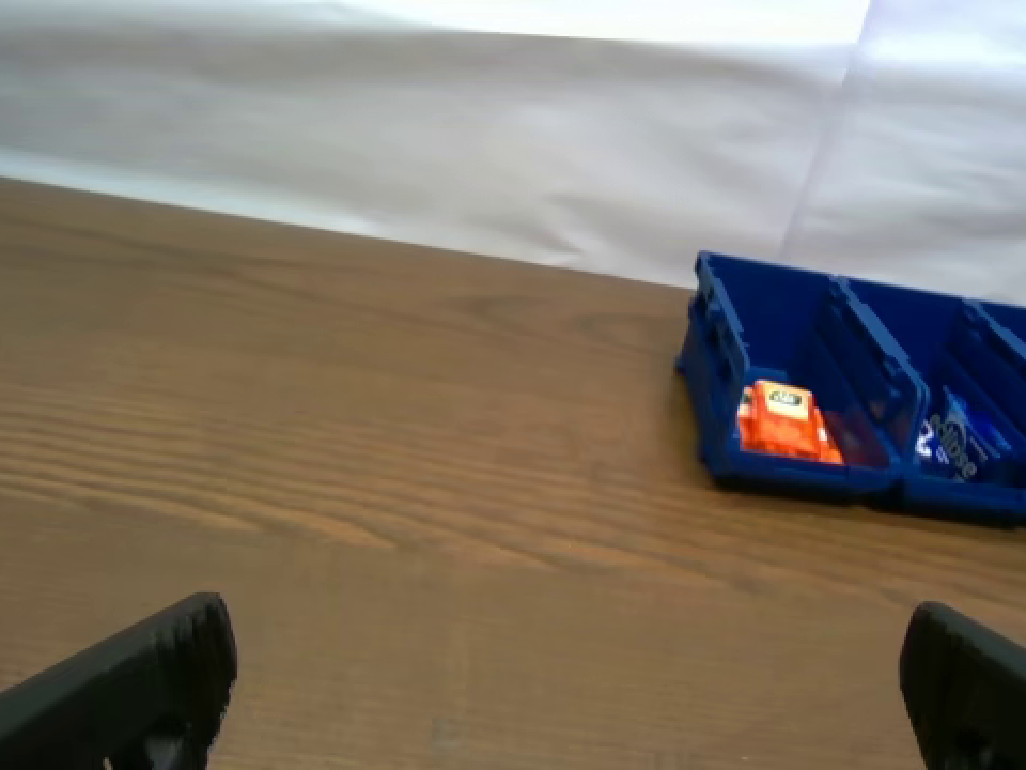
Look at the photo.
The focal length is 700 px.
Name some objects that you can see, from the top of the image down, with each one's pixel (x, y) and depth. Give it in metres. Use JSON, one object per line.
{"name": "blue plastic bin", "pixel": [749, 319], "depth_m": 0.487}
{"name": "orange snack package", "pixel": [785, 418], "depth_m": 0.403}
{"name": "dark blue snack package", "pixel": [956, 441], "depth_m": 0.410}

